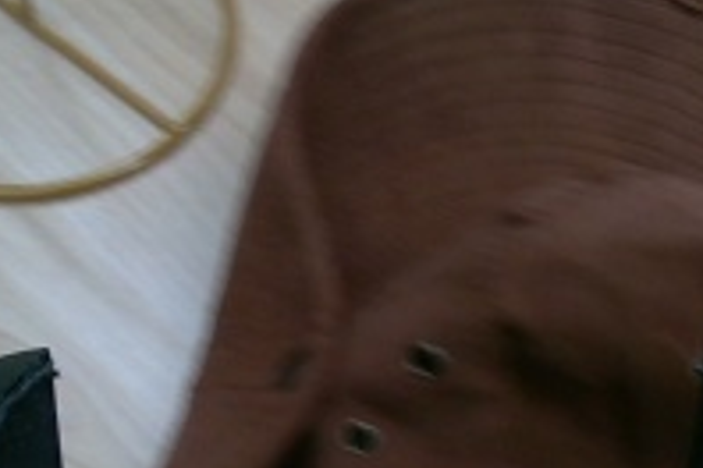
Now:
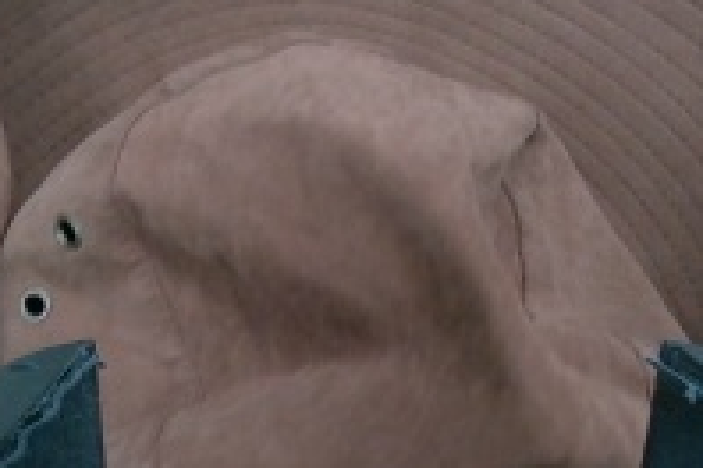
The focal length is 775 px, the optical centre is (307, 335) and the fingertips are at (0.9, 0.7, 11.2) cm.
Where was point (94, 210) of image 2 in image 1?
[460, 336]
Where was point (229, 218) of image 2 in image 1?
[634, 342]
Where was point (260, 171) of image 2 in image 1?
[671, 293]
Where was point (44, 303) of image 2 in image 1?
[371, 437]
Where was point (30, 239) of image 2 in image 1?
[375, 370]
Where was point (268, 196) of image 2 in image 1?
[683, 319]
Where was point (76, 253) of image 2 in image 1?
[430, 384]
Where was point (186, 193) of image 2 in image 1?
[578, 316]
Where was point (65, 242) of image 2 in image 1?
[423, 373]
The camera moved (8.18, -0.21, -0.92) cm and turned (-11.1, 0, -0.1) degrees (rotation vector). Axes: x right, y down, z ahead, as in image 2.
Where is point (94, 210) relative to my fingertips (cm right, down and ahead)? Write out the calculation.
Same point in image 1: (460, 336)
Lens distortion: small
Corrected for the turn = (460, 336) rotated by (11.1, 0, 0.1) degrees = (463, 184)
Parallax in x = 463 - 94 = 369 px
Pixels from centre = 463 - 307 = 156 px
Depth = (focal length * move right - pixels from centre * move ahead) / parallax = (775 * 8.18 - 156 * (-0.92)) / 369 = (6339.5 - (-143.52)) / 369 = 6483.02 / 369 = 17.6 cm
Right of the camera = (x - centre x) * depth / focal length = (94 - 307) * 17.6 / 775 = -4.8 cm
Down from the camera = (y - centre y) * depth / focal length = (210 - 335) * 17.6 / 775 = -2.8 cm
From the fingertips = (right, down, depth) - fingertips = (-4.8, -2.8, 17.6) - (0.9, 0.7, 11.2) = (-5.7, -3.5, 6.4) cm
Between the fingers? no
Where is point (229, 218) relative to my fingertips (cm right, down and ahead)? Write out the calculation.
Same point in image 1: (634, 342)
Lens distortion: small
Corrected for the turn = (634, 342) rotated by (11.1, 0, 0.1) degrees = (640, 191)
Parallax in x = 640 - 229 = 411 px
Pixels from centre = 640 - 307 = 333 px
Depth = (focal length * move right - pixels from centre * move ahead) / parallax = (775 * 8.18 - 333 * (-0.92)) / 411 = (6339.5 - (-306.36)) / 411 = 6645.86 / 411 = 16.2 cm
Right of the camera = (x - centre x) * depth / focal length = (229 - 307) * 16.2 / 775 = -1.6 cm
Down from the camera = (y - centre y) * depth / focal length = (218 - 335) * 16.2 / 775 = -2.4 cm
From the fingertips = (right, down, depth) - fingertips = (-1.6, -2.4, 16.2) - (0.9, 0.7, 11.2) = (-2.5, -3.1, 5.0) cm
Between the fingers? no
